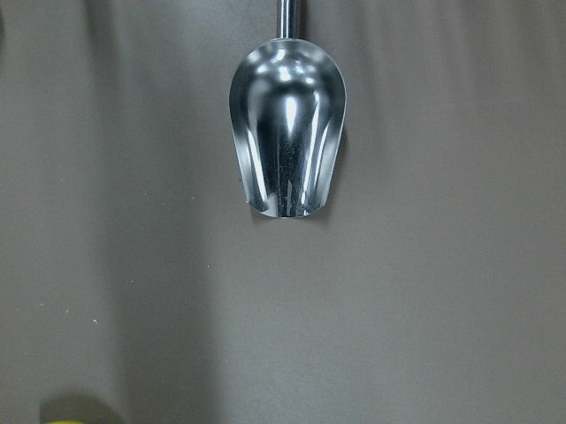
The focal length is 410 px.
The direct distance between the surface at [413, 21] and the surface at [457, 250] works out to 0.212 metres.
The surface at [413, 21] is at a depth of 0.372 metres.
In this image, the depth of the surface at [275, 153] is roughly 0.341 metres.
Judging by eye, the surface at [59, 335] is 0.368 metres from the camera.
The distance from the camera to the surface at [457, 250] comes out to 0.369 metres.
